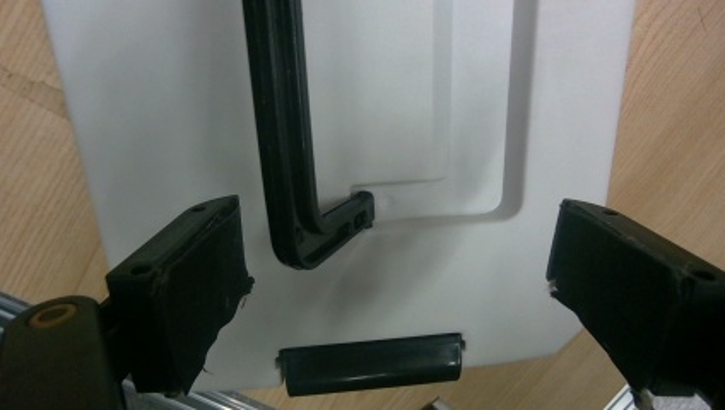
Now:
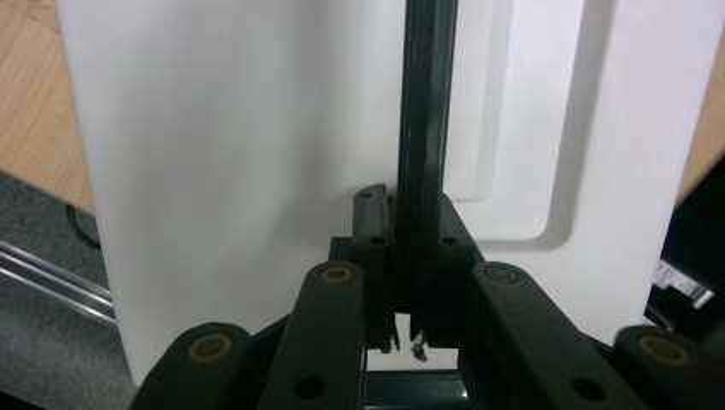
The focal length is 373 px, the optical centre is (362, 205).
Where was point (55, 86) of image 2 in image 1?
out of view
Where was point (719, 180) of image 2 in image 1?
out of view
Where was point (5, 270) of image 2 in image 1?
out of view
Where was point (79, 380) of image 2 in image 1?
out of view
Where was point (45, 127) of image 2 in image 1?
out of view
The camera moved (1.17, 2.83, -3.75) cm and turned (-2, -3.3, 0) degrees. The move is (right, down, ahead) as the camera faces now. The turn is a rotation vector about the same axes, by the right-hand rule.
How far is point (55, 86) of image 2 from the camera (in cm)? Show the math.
In image 1: out of view, so can't triangulate
Depth by eye ≈ 18.1 cm
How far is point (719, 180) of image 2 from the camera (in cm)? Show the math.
In image 1: out of view, so can't triangulate
Depth by eye ≈ 19.6 cm
